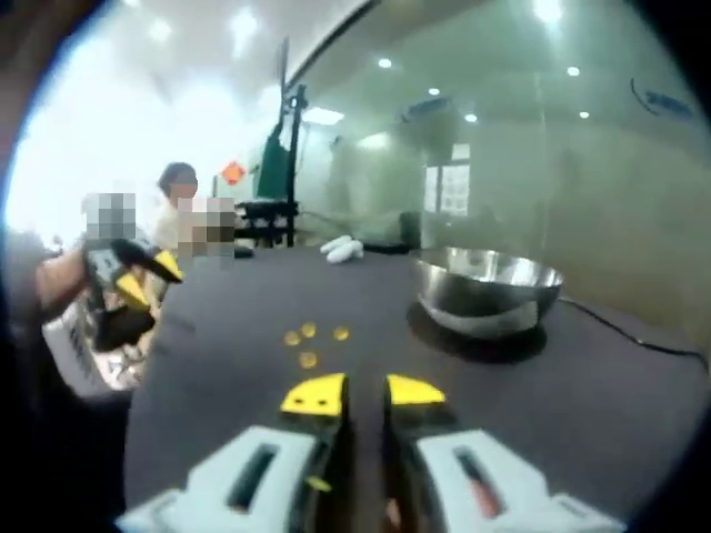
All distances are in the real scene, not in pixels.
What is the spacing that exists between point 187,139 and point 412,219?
3.966 metres

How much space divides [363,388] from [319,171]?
4.779ft

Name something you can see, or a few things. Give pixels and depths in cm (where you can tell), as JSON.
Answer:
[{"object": "dark tabletop", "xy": [622, 389]}, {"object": "stainless steel bowl", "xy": [487, 290], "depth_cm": 18.1}]

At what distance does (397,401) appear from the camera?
0.083m

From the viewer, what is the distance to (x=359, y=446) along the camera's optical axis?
11.8cm

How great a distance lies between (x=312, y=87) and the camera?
4.635 ft

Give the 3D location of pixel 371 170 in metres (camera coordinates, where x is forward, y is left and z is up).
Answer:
(0.959, -0.023, 0.435)

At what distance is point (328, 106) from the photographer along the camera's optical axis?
1218mm

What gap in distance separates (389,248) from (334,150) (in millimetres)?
785

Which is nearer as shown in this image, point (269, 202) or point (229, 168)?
point (269, 202)

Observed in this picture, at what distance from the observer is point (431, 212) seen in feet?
2.423

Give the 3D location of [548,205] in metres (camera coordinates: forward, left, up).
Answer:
(0.413, -0.429, 0.150)

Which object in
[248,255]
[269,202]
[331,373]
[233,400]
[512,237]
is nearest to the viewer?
[233,400]

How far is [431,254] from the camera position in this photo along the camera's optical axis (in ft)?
1.068

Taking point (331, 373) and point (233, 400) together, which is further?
point (331, 373)

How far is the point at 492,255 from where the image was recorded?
1.100ft

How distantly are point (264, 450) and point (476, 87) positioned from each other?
81.8cm

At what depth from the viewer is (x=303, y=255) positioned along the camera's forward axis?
69.6 centimetres
